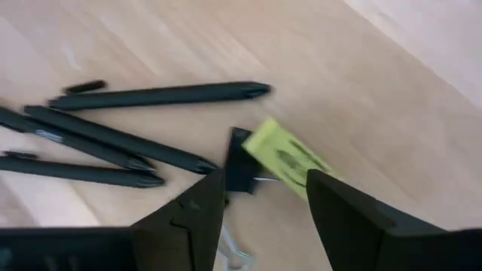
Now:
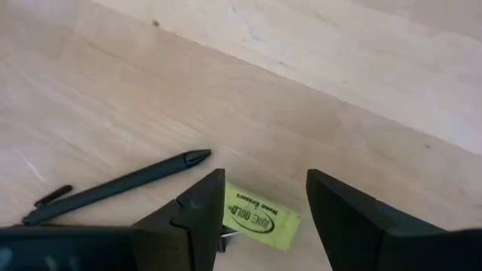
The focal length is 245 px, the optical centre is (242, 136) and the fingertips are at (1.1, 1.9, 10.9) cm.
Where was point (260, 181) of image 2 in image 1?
[314, 133]
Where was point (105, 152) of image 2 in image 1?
[152, 57]
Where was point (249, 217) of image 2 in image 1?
[294, 166]
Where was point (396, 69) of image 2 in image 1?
out of view
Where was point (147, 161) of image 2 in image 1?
[195, 79]
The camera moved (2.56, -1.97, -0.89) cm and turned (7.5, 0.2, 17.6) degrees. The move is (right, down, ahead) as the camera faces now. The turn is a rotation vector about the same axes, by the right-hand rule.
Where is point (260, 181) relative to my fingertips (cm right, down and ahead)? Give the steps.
Same point in image 1: (314, 133)
Lens distortion: small
Corrected for the turn = (314, 133) rotated by (-7.5, -0.2, -17.6) degrees = (314, 143)
Parallax in x = 314 - 260 = 54 px
Pixels from centre = 314 - 242 = 72 px
Depth = (focal length * move right - pixels from centre * move ahead) / parallax = (245 * 2.56 - 72 * (-0.89)) / 54 = (627.2 - (-64.08)) / 54 = 691.28 / 54 = 12.8 cm
Right of the camera = (x - centre x) * depth / focal length = (260 - 242) * 12.8 / 245 = 0.9 cm
Down from the camera = (y - centre y) * depth / focal length = (181 - 136) * 12.8 / 245 = 2.4 cm
Offset = (right, down, depth) - fingertips = (0.9, 2.4, 12.8) - (1.1, 1.9, 10.9) = (-0.2, 0.5, 1.9) cm
Would the fingertips close on that exact spot? no
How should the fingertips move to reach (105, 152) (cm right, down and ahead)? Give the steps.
Same point in image 1: (152, 57)
Lens distortion: small
Corrected for the turn = (152, 57) rotated by (-7.5, -0.2, -17.6) degrees = (139, 120)
Parallax in x = 139 - 105 = 34 px
Pixels from centre = 139 - 242 = -103 px
Depth = (focal length * move right - pixels from centre * move ahead) / parallax = (245 * 2.56 - (-103) * (-0.89)) / 34 = (627.2 - 91.67) / 34 = 535.53 / 34 = 15.8 cm
Right of the camera = (x - centre x) * depth / focal length = (105 - 242) * 15.8 / 245 = -8.8 cm
Down from the camera = (y - centre y) * depth / focal length = (152 - 136) * 15.8 / 245 = 1.0 cm
Offset = (right, down, depth) - fingertips = (-8.8, 1.0, 15.8) - (1.1, 1.9, 10.9) = (-9.9, -0.9, 4.9) cm
Would the fingertips close on that exact spot? no
